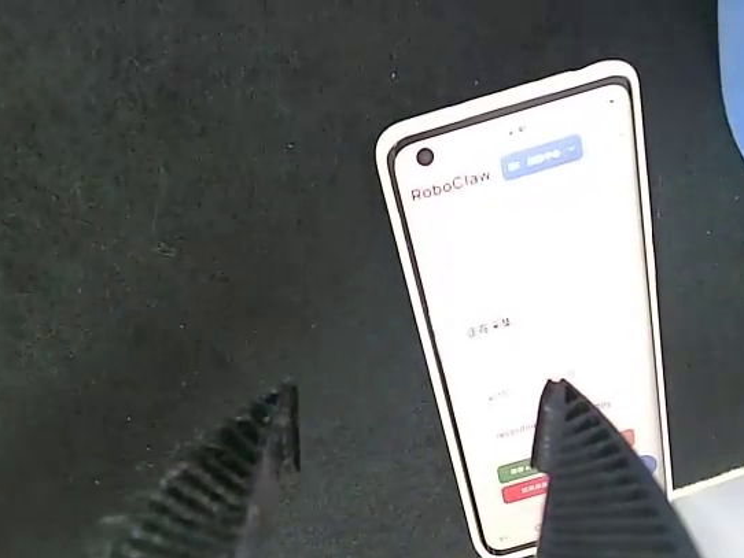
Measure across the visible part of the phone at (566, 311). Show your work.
True span: about 7.4 cm
Edge pixels: (420, 337), (656, 295)
Span in the image = sqrt((656 - 420)^2 + (337 - 295)^2) = 240 px
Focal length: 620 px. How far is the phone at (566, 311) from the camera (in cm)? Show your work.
Depth = focal length * true span / span in the image = 620 * 7.4 / 240 = 19.1 cm
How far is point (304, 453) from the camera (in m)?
0.210
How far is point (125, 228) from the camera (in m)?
0.178
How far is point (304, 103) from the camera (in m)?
0.168
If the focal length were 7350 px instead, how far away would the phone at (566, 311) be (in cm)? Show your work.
Depth = focal length * true span / span in the image = 7350 * 7.4 / 240 = 226.6 cm
